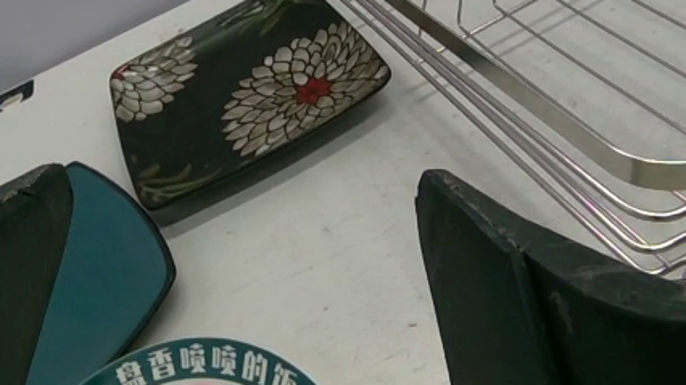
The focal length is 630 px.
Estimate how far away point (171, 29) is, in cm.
63.0
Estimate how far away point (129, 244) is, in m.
0.41
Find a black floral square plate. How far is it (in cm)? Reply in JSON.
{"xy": [223, 95], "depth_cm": 50.0}
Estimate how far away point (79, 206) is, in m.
0.45
